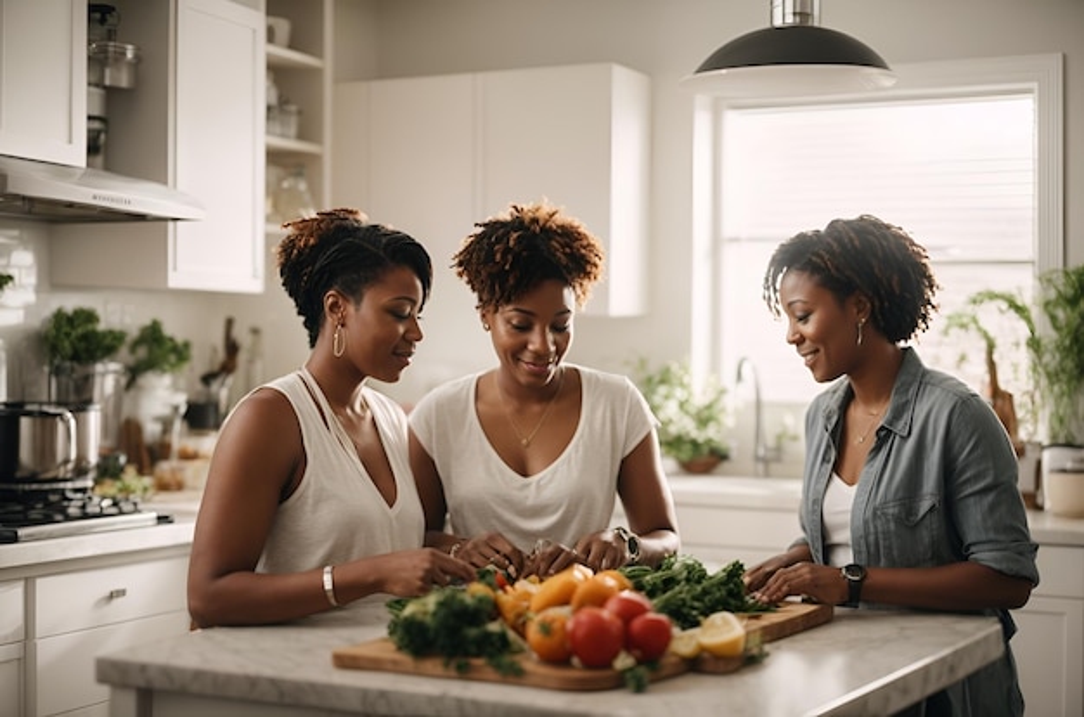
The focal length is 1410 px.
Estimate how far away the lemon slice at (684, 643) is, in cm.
193.2
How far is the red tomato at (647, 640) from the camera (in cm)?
187.5
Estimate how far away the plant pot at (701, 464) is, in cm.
491.4
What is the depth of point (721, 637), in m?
1.94
